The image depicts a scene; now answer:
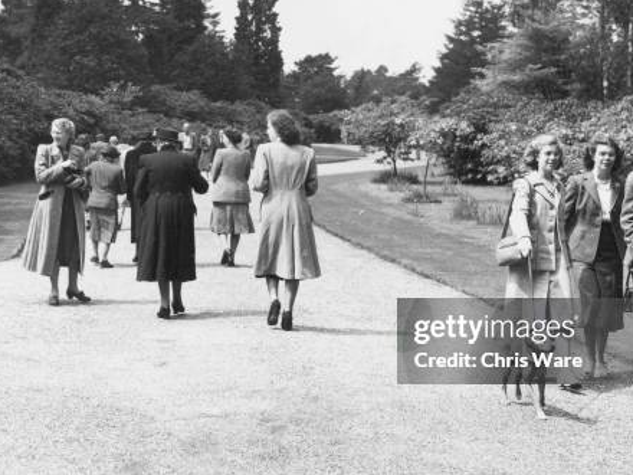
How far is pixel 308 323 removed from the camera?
350 inches

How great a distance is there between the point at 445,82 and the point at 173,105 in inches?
1306

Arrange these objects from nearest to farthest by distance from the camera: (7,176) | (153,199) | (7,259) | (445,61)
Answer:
(153,199)
(7,259)
(7,176)
(445,61)

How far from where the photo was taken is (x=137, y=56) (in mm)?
48861

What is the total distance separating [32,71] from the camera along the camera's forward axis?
162 ft

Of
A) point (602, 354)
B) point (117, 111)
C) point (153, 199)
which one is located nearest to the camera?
point (602, 354)

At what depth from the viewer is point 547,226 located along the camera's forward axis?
6154 millimetres

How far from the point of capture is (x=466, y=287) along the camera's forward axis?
1066 cm

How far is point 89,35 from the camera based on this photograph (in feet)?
155

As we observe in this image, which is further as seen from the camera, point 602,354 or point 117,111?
point 117,111

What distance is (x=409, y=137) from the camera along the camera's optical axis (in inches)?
1144

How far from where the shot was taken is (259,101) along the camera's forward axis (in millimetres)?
70663

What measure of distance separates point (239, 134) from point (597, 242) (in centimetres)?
603

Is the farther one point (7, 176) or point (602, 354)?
point (7, 176)

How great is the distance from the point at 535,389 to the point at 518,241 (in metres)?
1.17

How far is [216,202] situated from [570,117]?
12302 millimetres

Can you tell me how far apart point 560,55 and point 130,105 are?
2015cm

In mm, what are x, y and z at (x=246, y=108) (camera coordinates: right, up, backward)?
(-4264, 7870, -57983)

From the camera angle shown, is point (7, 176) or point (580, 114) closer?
point (580, 114)

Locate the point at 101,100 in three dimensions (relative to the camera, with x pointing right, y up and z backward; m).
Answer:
(-9.20, 5.88, -40.59)

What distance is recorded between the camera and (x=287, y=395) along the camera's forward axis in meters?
6.32

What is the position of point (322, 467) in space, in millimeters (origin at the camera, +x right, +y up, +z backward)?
(33, -1184, -4902)

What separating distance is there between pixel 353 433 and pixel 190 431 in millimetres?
941
